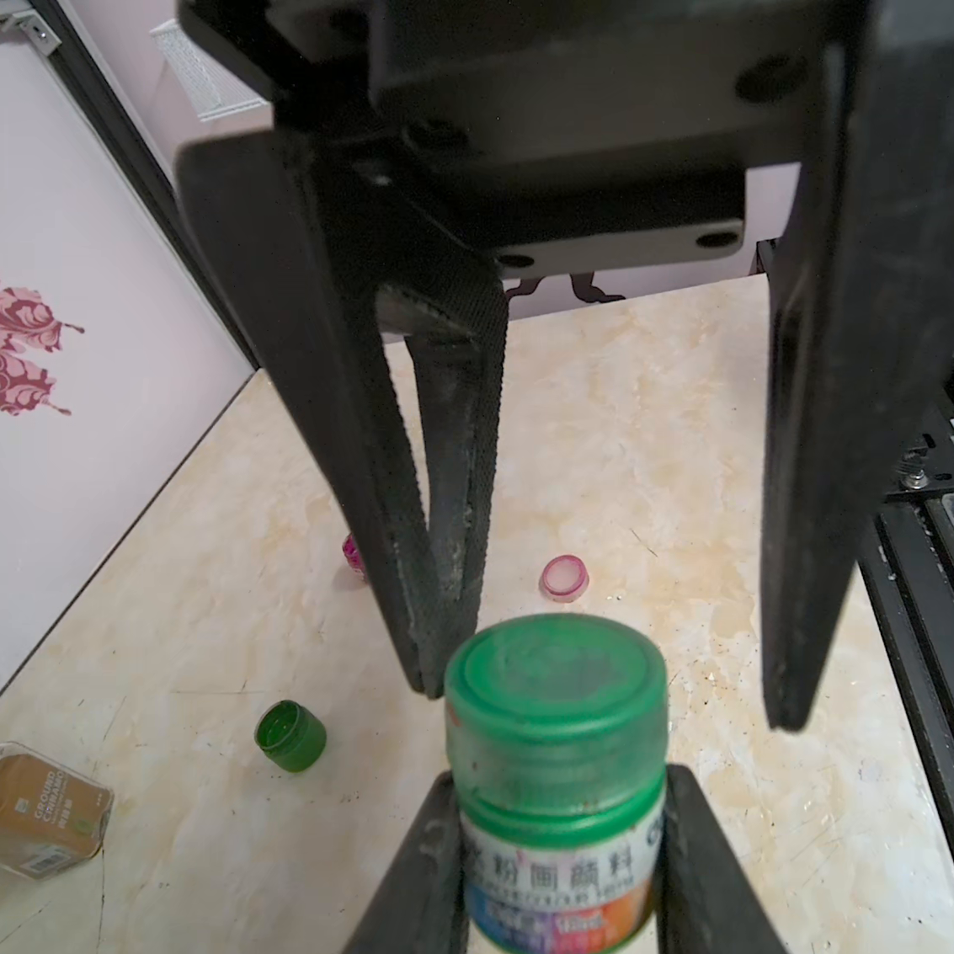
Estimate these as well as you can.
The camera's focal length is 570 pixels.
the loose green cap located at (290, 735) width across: 4 centimetres.
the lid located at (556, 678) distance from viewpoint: 8 centimetres.
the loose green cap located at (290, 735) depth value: 35 centimetres.
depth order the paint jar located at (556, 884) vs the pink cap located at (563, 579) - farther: The pink cap.
